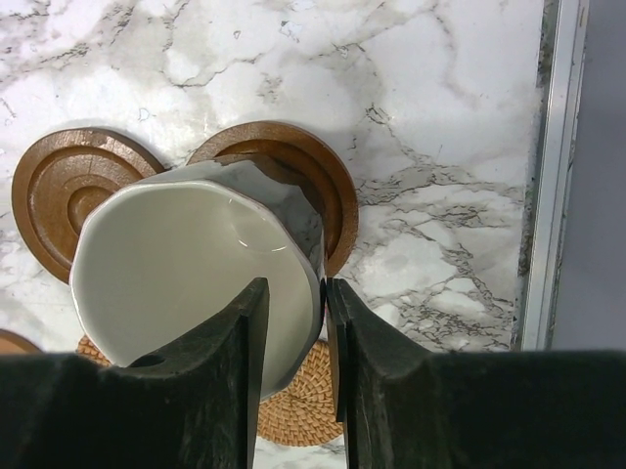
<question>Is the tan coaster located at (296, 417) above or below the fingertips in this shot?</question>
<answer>below</answer>
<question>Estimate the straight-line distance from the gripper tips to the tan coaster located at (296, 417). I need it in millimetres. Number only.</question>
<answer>178</answer>
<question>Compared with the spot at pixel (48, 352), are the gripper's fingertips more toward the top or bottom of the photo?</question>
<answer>top</answer>
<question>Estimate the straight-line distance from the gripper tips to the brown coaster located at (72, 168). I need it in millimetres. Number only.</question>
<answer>174</answer>
